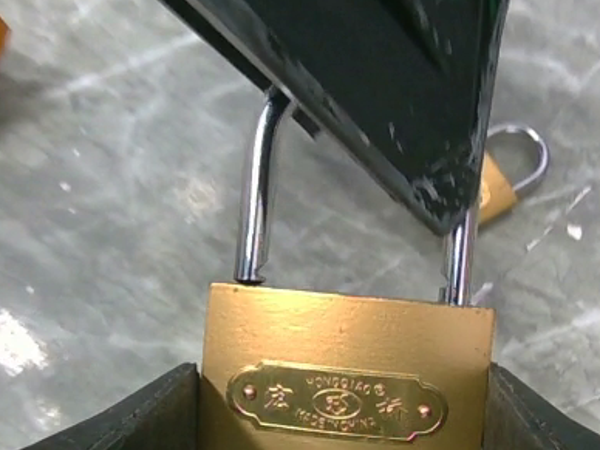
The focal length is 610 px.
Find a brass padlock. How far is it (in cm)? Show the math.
Position in the image: (342, 401)
Endpoints: (210, 294), (492, 323)
Size in the image = sqrt((492 - 210)^2 + (323 - 294)^2) = 283 px
Physical size: about 6.4 cm
Distance from the camera = focal length * physical size / size in the image = 610 * 6.4 / 283 = 13.8 cm
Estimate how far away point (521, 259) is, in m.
0.246
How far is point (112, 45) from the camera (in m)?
0.264
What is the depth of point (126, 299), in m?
0.235
